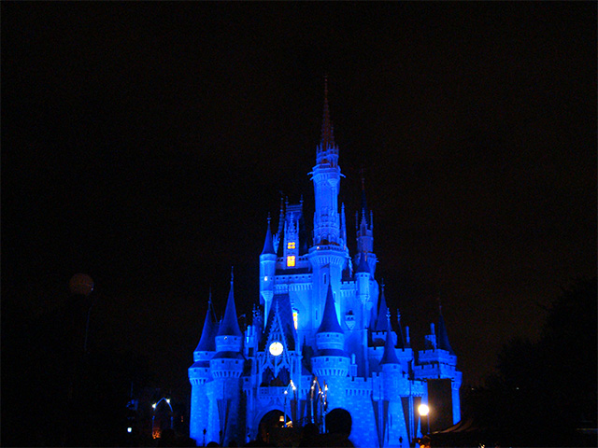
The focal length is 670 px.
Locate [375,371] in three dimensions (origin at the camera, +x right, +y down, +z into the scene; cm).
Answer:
(733, 1417, 6494)

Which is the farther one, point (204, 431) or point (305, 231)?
point (305, 231)

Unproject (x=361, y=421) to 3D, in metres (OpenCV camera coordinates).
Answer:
(5.63, 17.92, 61.12)

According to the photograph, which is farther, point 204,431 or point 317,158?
point 317,158

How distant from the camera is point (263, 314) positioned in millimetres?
71875

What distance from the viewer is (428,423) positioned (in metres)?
56.4

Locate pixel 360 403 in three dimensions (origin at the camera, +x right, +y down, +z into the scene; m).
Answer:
(5.62, 16.51, 61.88)

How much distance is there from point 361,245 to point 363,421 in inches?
886

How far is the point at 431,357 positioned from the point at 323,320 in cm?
1205

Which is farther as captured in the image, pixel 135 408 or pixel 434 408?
pixel 135 408

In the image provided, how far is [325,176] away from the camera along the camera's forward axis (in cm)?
7512

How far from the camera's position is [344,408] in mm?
61531

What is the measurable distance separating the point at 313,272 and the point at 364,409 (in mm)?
15971

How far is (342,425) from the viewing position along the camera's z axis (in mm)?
62875

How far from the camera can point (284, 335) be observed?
2525 inches

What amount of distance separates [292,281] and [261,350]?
9887mm

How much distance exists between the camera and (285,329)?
214ft

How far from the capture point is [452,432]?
35.4 meters

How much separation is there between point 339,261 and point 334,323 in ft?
29.2

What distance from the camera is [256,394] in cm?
6288

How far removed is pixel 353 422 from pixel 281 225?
2626 centimetres
